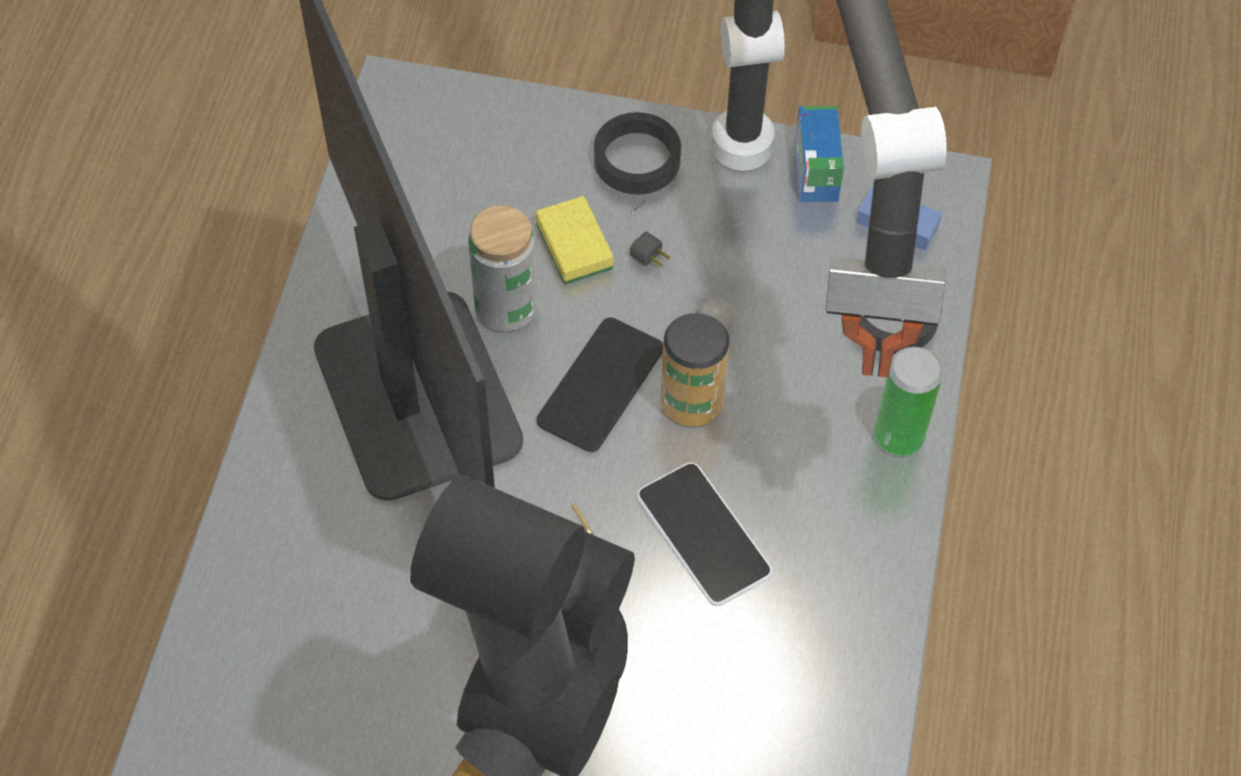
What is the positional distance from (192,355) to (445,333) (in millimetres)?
1619

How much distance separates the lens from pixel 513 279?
2043 mm

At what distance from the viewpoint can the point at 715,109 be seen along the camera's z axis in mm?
3482

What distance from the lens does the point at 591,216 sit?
217.7 cm

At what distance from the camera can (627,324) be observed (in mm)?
2127

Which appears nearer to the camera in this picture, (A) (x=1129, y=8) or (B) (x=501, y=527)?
(B) (x=501, y=527)

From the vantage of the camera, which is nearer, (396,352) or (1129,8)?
(396,352)

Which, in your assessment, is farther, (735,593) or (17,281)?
(17,281)

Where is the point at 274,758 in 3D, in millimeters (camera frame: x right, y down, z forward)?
(-326, 349, 1879)

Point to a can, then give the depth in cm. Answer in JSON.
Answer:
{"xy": [907, 401], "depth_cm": 195.7}

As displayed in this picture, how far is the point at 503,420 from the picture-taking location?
206.1cm

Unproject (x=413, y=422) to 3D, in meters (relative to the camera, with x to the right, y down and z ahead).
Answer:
(-0.214, 0.036, 2.058)

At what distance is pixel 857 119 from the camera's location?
11.394ft

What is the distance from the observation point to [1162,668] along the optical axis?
9.652ft

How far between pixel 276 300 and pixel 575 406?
1312 mm

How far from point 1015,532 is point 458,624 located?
4.411 ft

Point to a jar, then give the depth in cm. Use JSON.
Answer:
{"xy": [503, 268], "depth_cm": 202.2}

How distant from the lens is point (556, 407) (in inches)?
81.54

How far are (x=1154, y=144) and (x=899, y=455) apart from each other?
161.7cm
